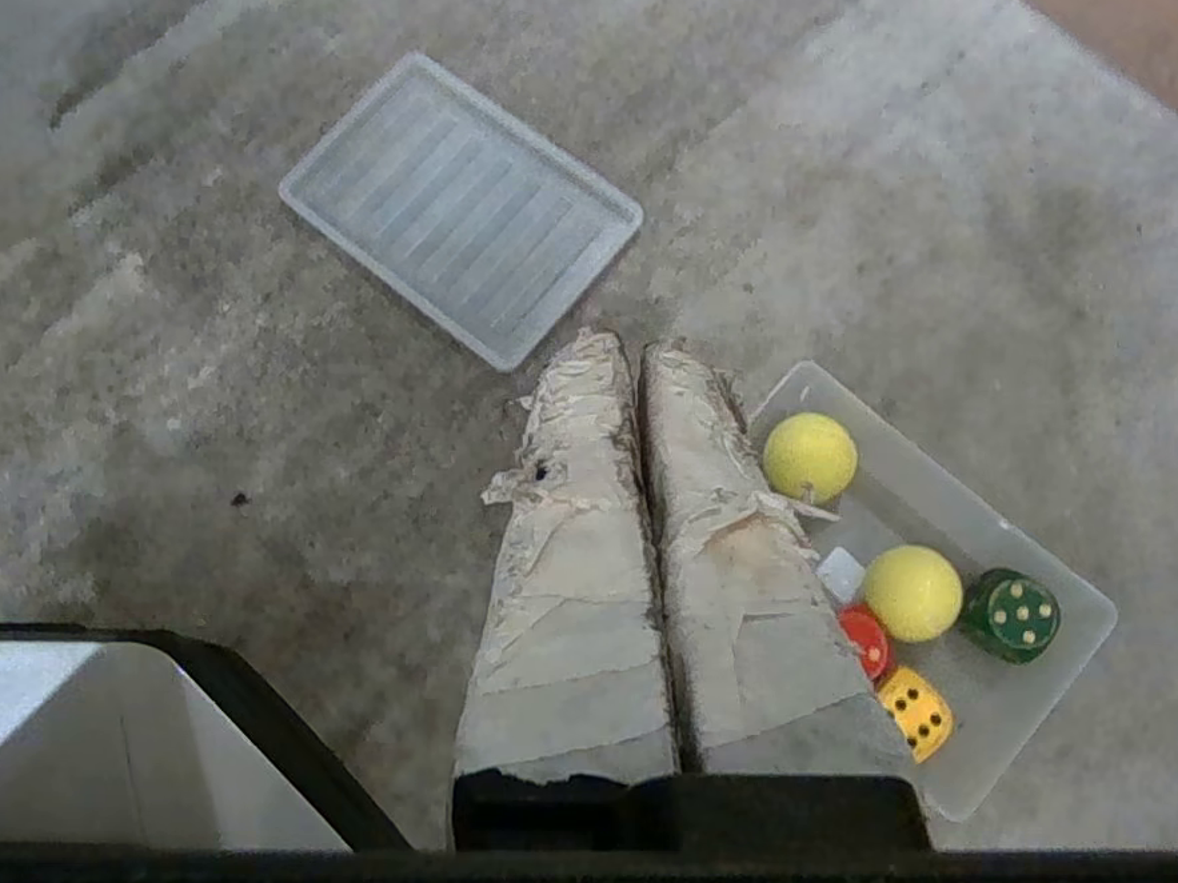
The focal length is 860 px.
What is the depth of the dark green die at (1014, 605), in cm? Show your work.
Actual span: about 5.5 cm
Edges: (991, 652), (1028, 578)
Span in pixels = sqrt((1028 - 991)^2 + (652 - 578)^2) = 83 px
Depth = focal length * actual span / span in pixels = 860 * 5.5 / 83 = 57.0 cm
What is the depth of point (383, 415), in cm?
67.6
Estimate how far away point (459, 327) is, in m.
0.69
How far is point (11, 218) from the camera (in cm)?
74.4
